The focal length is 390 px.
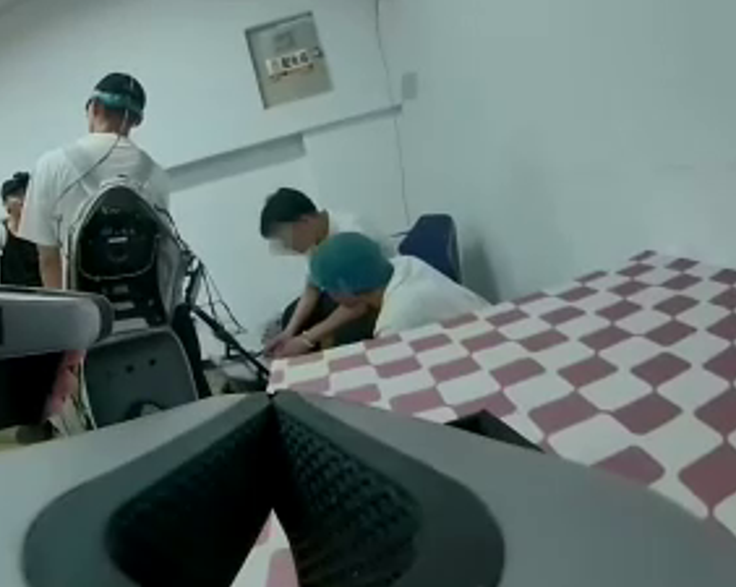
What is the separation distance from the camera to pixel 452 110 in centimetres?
186.6

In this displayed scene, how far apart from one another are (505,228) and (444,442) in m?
1.838

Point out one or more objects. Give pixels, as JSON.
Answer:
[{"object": "container", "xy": [491, 429]}]

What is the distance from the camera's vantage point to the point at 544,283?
1.626 m

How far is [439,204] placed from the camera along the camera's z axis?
250.3 centimetres

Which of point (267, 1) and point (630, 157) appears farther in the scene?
point (267, 1)

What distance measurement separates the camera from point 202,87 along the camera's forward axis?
84.15 inches

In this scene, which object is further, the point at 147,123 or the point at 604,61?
the point at 147,123

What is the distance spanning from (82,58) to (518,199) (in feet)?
9.274

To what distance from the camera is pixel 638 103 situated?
0.831 meters

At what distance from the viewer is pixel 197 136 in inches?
88.17

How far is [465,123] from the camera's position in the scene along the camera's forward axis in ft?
5.858

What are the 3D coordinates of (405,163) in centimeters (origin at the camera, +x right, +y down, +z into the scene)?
(26.4, -82.6, 247.5)

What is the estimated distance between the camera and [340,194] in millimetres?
2513

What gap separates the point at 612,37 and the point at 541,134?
0.474 metres

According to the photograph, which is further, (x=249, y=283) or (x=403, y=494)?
(x=249, y=283)

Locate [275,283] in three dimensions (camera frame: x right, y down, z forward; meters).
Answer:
(-0.625, -0.059, 2.660)

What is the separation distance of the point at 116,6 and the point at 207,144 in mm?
1226
